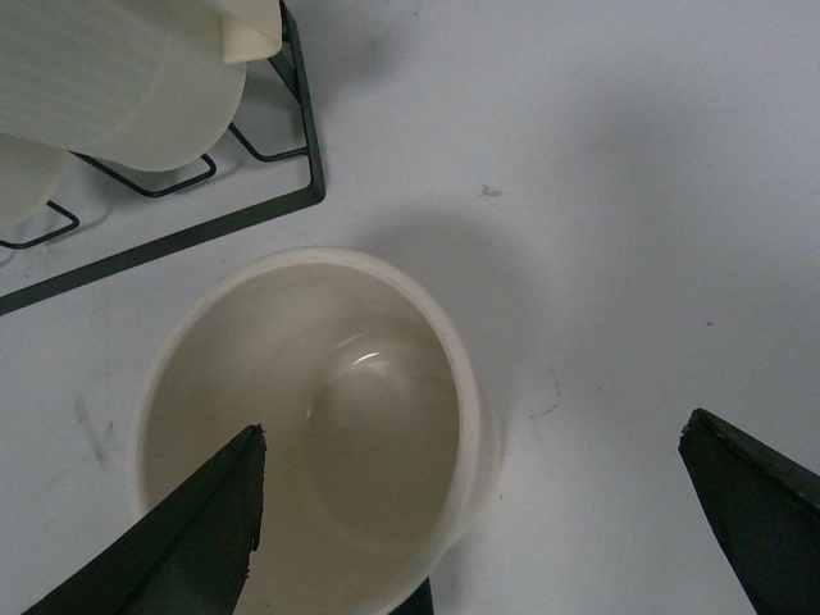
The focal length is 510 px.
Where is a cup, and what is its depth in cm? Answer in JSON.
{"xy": [317, 345], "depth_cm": 21.1}
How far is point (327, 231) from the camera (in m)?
0.242
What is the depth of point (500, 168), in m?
0.229
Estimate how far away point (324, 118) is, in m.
0.263
